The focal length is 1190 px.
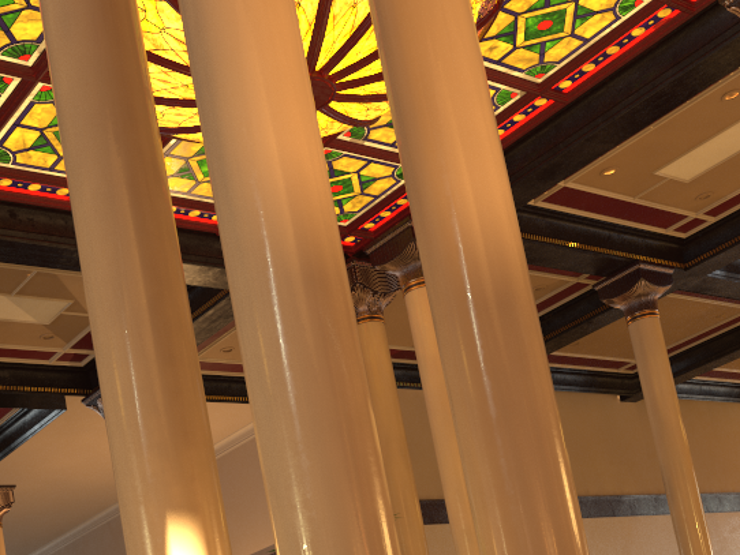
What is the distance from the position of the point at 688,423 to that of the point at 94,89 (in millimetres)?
17346

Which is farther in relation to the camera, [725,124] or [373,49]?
[725,124]

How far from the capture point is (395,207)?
460 inches

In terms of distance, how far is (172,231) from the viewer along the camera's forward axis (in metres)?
4.33

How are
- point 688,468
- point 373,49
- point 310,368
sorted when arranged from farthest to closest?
point 688,468 → point 373,49 → point 310,368

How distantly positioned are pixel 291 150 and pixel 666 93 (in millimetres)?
7081

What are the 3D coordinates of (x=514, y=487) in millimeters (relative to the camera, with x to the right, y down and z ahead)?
(468, 656, 3748)

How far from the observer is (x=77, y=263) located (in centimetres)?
1071

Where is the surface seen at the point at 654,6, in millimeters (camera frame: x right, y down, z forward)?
(2045, -1910, 9430)

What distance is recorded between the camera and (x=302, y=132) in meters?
3.65

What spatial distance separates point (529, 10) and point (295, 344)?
6304mm

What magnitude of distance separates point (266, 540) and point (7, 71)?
1015 centimetres

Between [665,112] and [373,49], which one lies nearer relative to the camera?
[373,49]

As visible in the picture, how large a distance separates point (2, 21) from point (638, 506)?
13.3 m

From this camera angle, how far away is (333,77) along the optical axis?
8.32 metres

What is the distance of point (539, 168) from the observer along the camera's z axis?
10873 mm

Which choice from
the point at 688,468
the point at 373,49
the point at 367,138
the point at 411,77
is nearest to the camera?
the point at 411,77

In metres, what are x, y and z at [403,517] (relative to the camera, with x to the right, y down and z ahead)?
(0.35, 2.23, 11.08)

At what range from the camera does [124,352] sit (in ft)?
13.2

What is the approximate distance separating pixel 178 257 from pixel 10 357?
9490mm

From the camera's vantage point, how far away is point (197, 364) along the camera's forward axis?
416 cm

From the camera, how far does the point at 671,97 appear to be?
10.2 metres

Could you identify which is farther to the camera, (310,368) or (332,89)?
(332,89)
